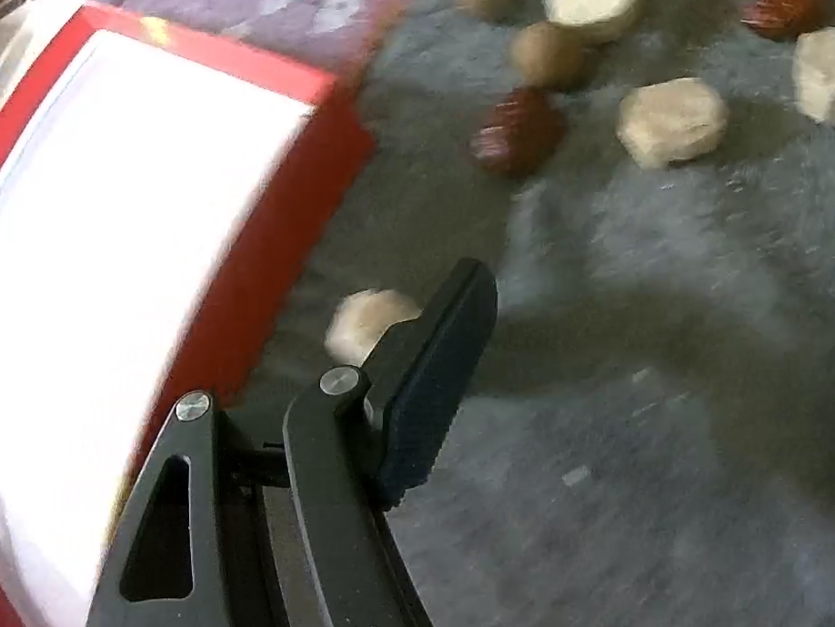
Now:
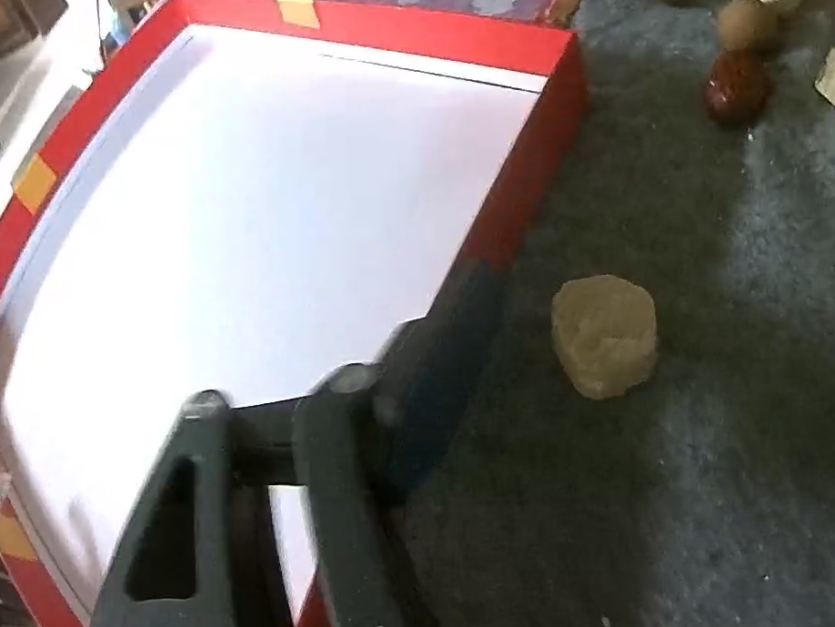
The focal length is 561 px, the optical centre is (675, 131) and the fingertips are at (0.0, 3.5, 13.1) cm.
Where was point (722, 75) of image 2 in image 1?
[501, 120]
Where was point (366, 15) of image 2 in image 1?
[197, 40]
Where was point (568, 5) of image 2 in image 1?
[388, 22]
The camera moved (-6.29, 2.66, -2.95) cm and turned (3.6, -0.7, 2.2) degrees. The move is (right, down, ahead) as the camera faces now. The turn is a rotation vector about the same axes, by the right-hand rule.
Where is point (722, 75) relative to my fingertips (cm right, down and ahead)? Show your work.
In image 1: (501, 120)
Lens distortion: small
Corrected for the turn = (501, 120) rotated by (-3.6, 0.7, -2.2) degrees = (509, 162)
Parallax in x = 509 - 722 = -213 px
Pixels from centre = 509 - 675 = -166 px
Depth = (focal length · move right - pixels from centre · move ahead) / parallax = (561 · (-6.29) - (-166) · (-2.95)) / (-213) = (-3528.69 - 489.7) / (-213) = -4018.39 / (-213) = 18.9 cm
Right of the camera = (x - centre x) · depth / focal length = (722 - 675) · 18.9 / 561 = 1.6 cm
Down from the camera = (y - centre y) · depth / focal length = (75 - 131) · 18.9 / 561 = -1.9 cm
Offset = (right, down, depth) - fingertips = (1.6, -1.9, 18.9) - (0.0, 3.5, 13.1) = (1.6, -5.4, 5.8) cm
Would the fingertips close on that exact spot? no
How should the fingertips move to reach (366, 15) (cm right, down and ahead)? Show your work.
In image 1: (197, 40)
Lens distortion: too large to triangulate
Depth ≈ 18.7 cm
Right of the camera ≈ -11.8 cm
Down from the camera ≈ -4.4 cm
Offset = (right, down, depth) - fingertips = (-11.8, -4.4, 18.7) - (0.0, 3.5, 13.1) = (-11.8, -7.9, 5.6) cm
Would the fingertips close on that exact spot? no
